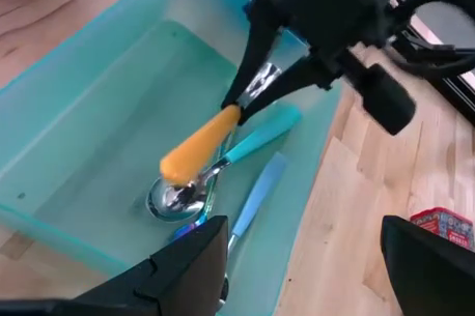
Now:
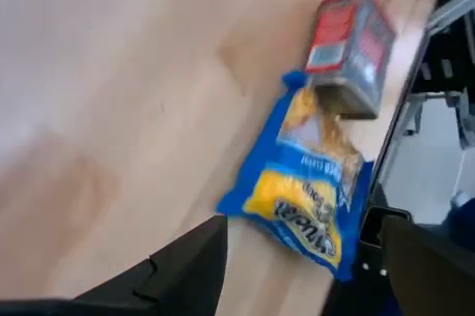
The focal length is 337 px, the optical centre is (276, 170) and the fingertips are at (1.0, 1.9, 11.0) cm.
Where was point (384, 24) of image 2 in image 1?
[460, 221]
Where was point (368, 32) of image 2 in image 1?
[452, 231]
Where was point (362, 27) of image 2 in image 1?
[446, 229]
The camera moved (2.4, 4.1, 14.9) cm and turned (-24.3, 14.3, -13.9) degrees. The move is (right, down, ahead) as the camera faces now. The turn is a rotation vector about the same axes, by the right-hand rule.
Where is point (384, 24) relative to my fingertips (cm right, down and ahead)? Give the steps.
Match in image 1: (460, 221)
Lens distortion: small
Corrected for the turn = (460, 221) rotated by (24.3, -14.3, 13.9) degrees = (363, 108)
Parallax in y = 108 − 24 = 84 px
Pixels from centre = 108 − 170 = -62 px
Depth = (focal length × move down − pixels from centre × move ahead) / parallax = (337 × 4.1 − (-62) × 14.9) / 84 = (1381.7 − (-923.8)) / 84 = 2305.5 / 84 = 27.4 cm
Right of the camera = (x − centre x) × depth / focal length = (384 − 276) × 27.4 / 337 = 8.8 cm
Down from the camera = (y − centre y) × depth / focal length = (24 − 170) × 27.4 / 337 = -11.9 cm
Offset = (right, down, depth) − fingertips = (8.8, -11.9, 27.4) − (1.0, 1.9, 11.0) = (7.8, -13.8, 16.4) cm
If I closed now, would that point be between the fingertips? no
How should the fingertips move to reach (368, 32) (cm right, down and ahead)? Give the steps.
Match in image 1: (452, 231)
Lens distortion: small
Corrected for the turn = (452, 231) rotated by (24.3, -14.3, 13.9) degrees = (354, 115)
Parallax in y = 115 − 32 = 83 px
Pixels from centre = 115 − 170 = -55 px
Depth = (focal length × move down − pixels from centre × move ahead) / parallax = (337 × 4.1 − (-55) × 14.9) / 83 = (1381.7 − (-819.5)) / 83 = 2201.2 / 83 = 26.5 cm
Right of the camera = (x − centre x) × depth / focal length = (368 − 276) × 26.5 / 337 = 7.2 cm
Down from the camera = (y − centre y) × depth / focal length = (32 − 170) × 26.5 / 337 = -10.9 cm
Offset = (right, down, depth) − fingertips = (7.2, -10.9, 26.5) − (1.0, 1.9, 11.0) = (6.2, -12.8, 15.5) cm
If I closed now, would that point be between the fingertips? no
